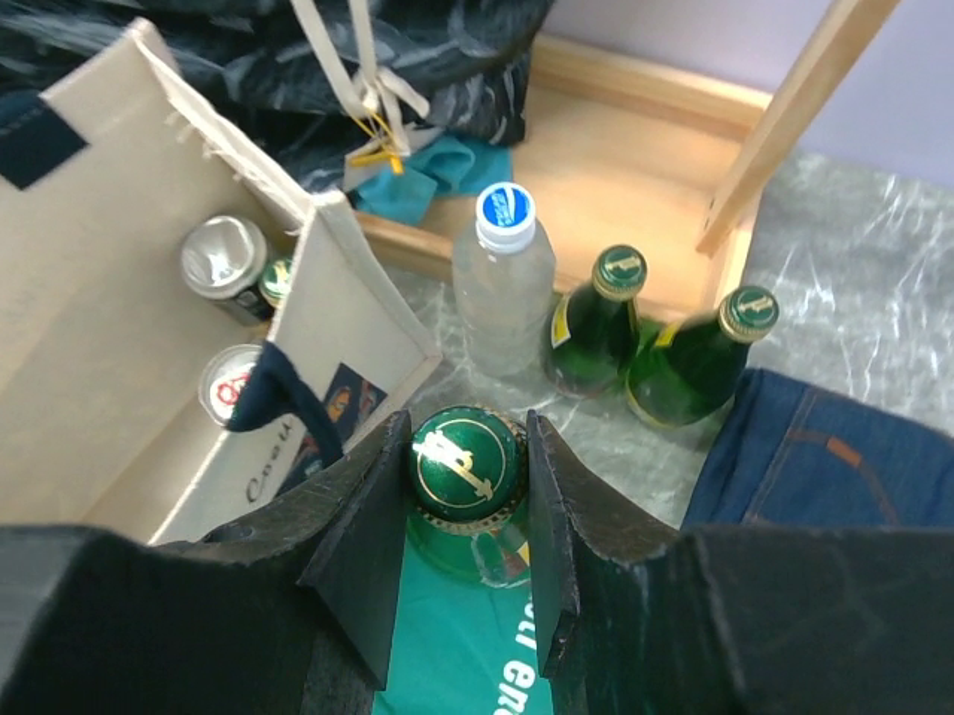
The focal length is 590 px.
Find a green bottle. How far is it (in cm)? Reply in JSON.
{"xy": [687, 373], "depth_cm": 36.5}
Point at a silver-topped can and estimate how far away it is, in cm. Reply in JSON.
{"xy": [224, 253], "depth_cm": 35.5}
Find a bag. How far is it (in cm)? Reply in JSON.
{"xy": [117, 160], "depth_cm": 29.7}
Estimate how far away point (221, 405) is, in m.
0.343
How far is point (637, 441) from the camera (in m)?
0.466
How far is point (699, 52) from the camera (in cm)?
49.5
